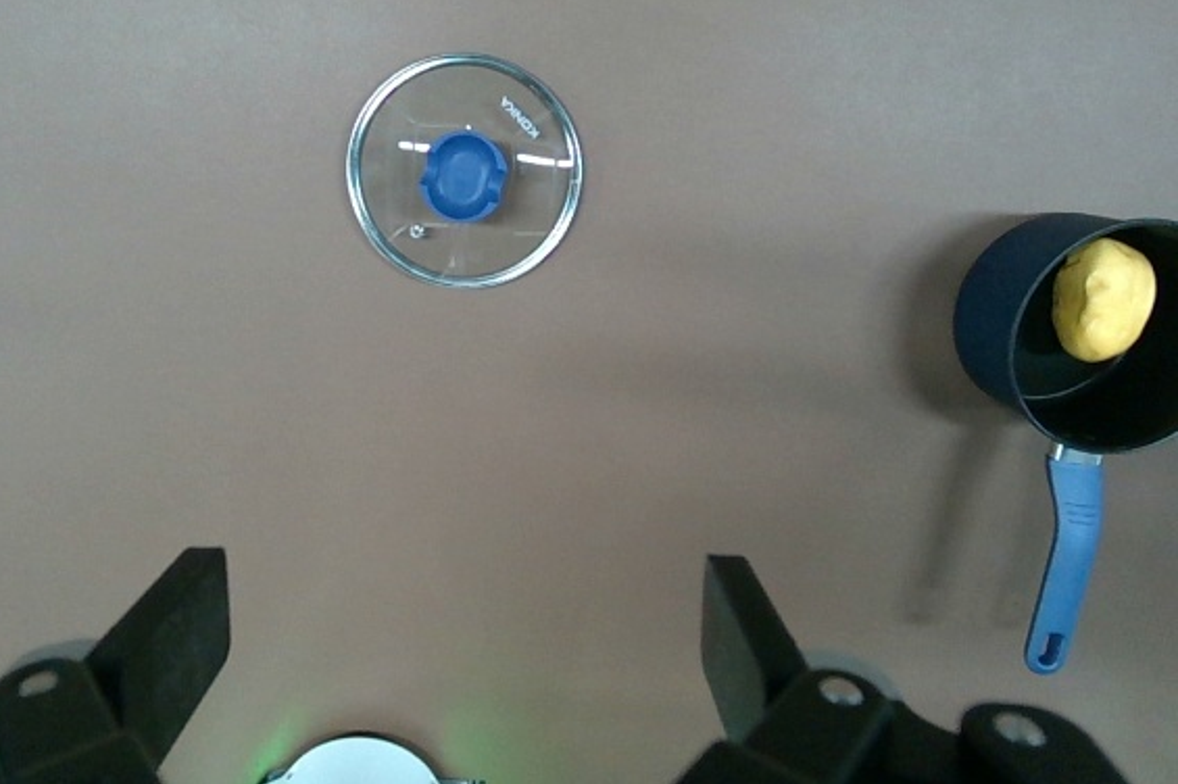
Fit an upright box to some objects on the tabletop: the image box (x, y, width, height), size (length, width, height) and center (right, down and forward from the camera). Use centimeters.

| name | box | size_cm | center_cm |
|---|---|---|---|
| glass pot lid | [346, 54, 238, 234] | [16.8, 16.6, 6.1] | [-8.8, -15.1, 55.0] |

